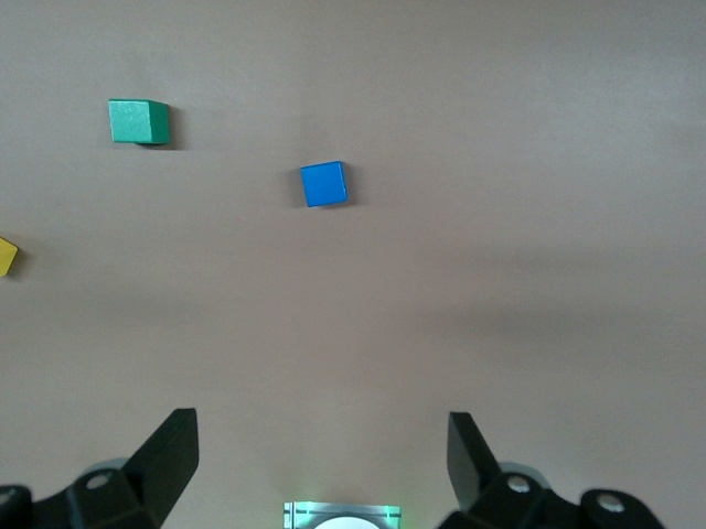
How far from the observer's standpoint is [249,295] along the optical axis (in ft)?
2.001

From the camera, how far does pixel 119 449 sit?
0.675 metres

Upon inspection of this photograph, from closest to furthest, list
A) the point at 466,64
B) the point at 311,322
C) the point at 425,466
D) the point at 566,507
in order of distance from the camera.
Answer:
the point at 566,507 < the point at 466,64 < the point at 311,322 < the point at 425,466

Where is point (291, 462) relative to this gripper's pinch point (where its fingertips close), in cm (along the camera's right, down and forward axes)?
(-9.2, 25.4, 51.6)

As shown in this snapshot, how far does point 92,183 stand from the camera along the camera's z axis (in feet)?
1.872

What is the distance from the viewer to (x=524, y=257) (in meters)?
0.594

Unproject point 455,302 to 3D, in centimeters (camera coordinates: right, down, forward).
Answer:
(14.2, 5.2, 61.1)

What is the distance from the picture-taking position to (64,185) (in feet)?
1.875

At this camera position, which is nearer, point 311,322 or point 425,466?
point 311,322

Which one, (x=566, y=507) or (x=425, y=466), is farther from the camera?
(x=425, y=466)

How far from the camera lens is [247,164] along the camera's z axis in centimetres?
56.4

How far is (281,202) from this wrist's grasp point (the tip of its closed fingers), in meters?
0.447

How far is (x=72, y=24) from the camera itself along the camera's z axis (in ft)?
1.715

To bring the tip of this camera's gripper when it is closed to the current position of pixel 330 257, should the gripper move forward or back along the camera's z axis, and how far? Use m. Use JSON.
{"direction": "forward", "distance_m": 0.431}

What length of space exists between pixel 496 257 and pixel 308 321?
28.2 cm

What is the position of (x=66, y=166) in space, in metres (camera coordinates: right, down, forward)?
(-0.387, -0.133, 0.565)

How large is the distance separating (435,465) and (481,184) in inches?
17.50

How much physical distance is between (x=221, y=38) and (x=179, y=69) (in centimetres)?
6.7

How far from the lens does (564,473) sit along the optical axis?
0.682 meters

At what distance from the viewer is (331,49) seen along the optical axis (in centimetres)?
52.8

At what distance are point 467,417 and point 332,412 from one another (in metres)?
0.553

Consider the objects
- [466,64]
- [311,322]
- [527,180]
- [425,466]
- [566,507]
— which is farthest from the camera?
[425,466]

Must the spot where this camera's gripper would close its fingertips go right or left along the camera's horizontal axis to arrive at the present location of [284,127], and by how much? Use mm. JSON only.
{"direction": "left", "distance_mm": 82}

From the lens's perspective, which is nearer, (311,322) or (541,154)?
(541,154)

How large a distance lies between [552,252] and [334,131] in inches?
13.41

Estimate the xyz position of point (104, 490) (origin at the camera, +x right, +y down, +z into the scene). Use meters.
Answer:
(-0.061, 0.054, 0.102)

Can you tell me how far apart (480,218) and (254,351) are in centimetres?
37.5
